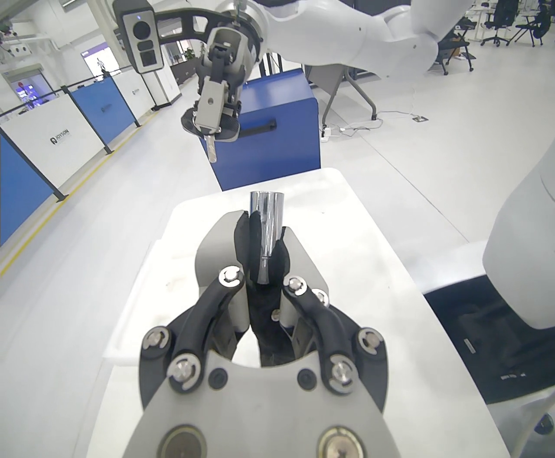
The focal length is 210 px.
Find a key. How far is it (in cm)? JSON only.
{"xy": [210, 145], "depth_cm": 20.7}
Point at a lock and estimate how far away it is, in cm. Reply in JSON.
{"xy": [266, 217], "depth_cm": 11.5}
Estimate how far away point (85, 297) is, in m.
1.359
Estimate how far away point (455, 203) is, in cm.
126.2
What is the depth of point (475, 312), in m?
0.581
